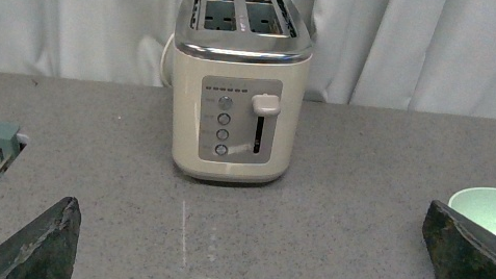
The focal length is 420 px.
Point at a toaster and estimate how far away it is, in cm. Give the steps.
Position in the image: (241, 39)
Endpoints: (173, 82), (305, 87)
Apparent size = √((305 - 173)² + (87 - 82)²) = 132 px
True size ≈ 14.2 cm
Distance = focal length · true size / apparent size = 420 · 14.2 / 132 = 45.2 cm
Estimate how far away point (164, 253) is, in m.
0.42
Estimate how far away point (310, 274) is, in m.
0.41
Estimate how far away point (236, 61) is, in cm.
41.5
